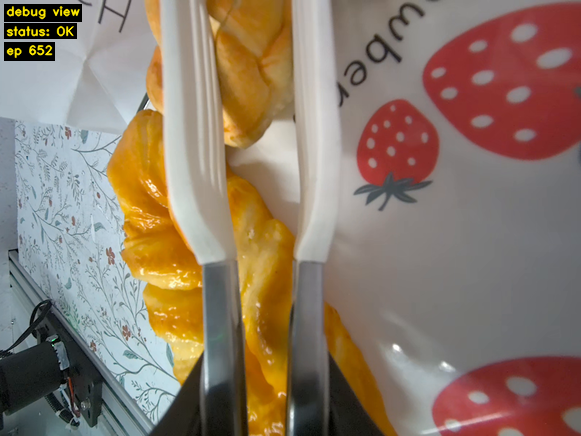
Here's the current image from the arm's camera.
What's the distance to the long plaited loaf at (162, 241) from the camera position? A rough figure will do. 13 centimetres
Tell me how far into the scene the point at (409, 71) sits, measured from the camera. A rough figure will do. 11 centimetres
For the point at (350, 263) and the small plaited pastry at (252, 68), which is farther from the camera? the point at (350, 263)
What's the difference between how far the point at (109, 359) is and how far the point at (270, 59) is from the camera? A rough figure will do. 18 centimetres
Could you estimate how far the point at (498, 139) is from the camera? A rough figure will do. 10 centimetres
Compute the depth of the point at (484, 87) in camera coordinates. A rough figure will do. 10 centimetres
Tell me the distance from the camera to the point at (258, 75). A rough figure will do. 9 centimetres
